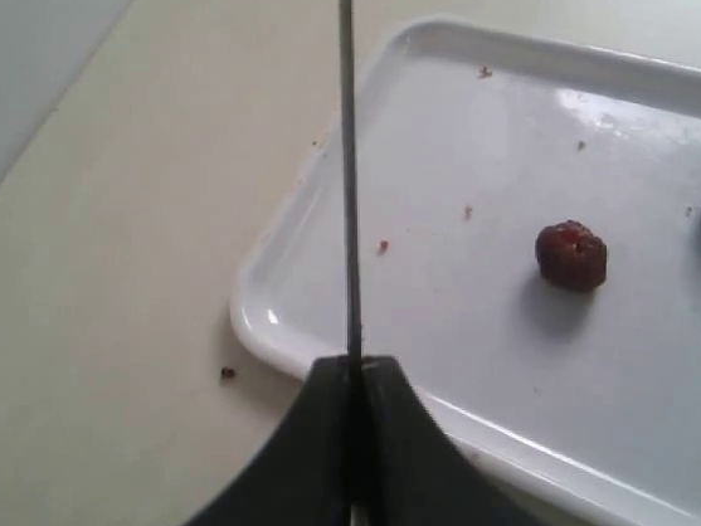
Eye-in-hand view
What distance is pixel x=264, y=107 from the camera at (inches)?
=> 12 in
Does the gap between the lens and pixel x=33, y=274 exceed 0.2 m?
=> yep
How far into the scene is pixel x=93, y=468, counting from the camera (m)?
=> 0.25 m
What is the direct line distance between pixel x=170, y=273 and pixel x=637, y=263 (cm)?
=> 20 cm
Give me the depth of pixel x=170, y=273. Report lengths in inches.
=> 11 in
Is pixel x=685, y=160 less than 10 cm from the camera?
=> nope
